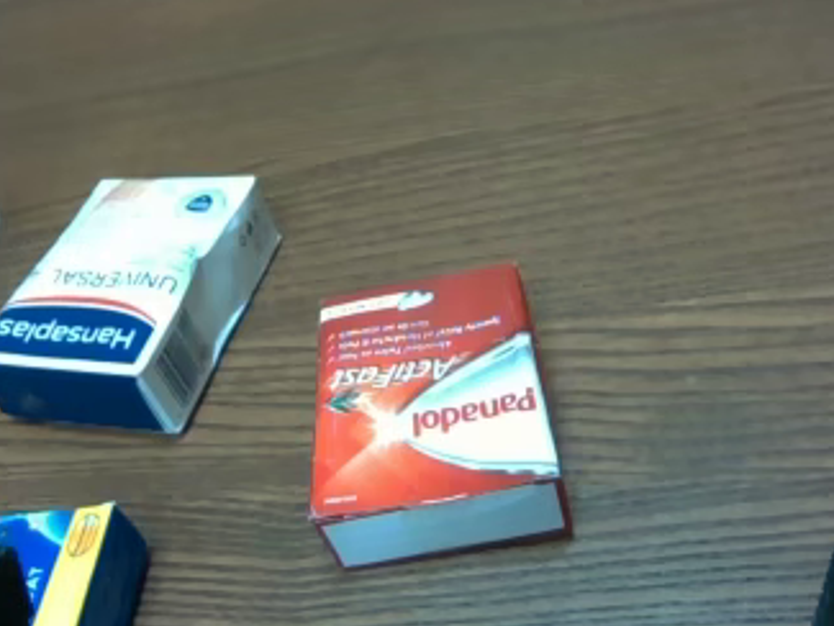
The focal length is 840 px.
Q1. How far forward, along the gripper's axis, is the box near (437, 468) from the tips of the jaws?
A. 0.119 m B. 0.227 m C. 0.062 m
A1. A

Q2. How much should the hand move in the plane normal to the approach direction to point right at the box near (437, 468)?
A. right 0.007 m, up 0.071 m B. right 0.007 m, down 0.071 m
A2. B

